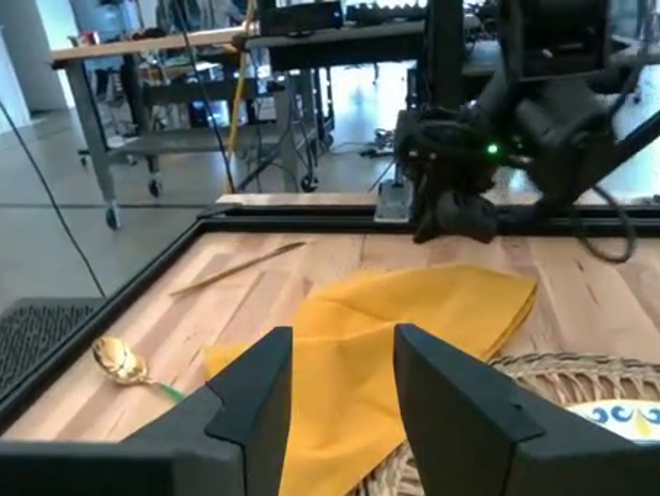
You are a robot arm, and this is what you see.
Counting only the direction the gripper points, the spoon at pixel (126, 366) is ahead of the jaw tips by 30.2 cm.
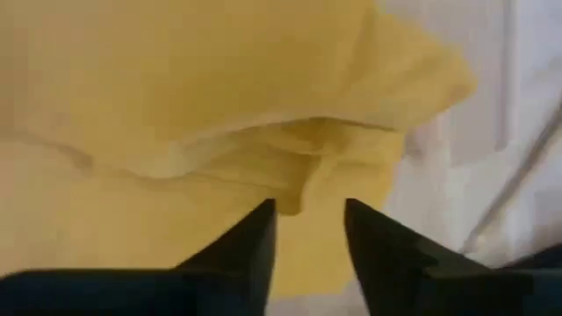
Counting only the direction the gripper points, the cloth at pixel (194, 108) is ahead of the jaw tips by 5.1 cm.
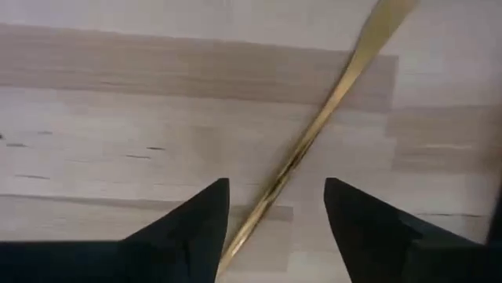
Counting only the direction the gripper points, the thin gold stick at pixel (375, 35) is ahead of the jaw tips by 4.4 cm.
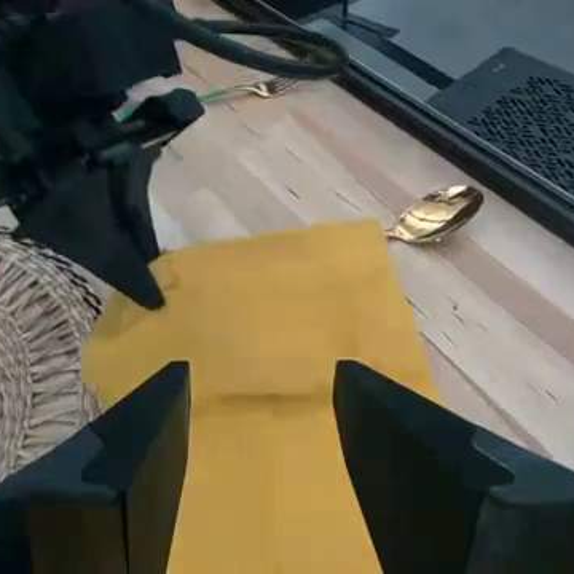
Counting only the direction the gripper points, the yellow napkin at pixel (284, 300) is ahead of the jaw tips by 26.3 cm.
